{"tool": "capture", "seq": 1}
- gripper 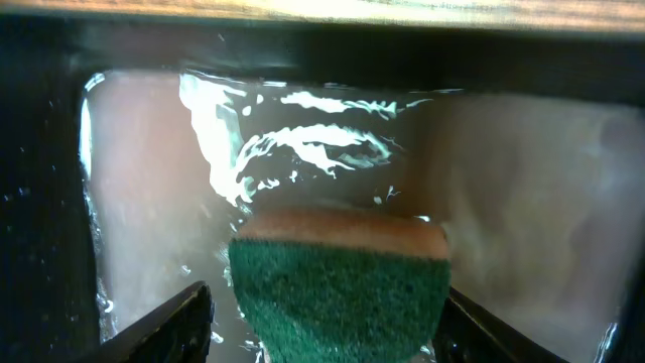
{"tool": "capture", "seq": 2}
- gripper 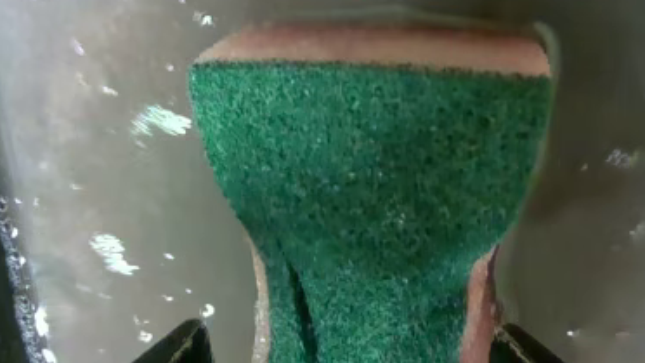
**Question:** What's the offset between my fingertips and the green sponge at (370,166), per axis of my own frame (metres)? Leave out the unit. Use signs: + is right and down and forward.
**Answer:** [0.004, -0.033, 0.004]

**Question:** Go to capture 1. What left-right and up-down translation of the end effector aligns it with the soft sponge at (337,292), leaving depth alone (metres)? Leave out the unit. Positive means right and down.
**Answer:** [0.005, -0.012]

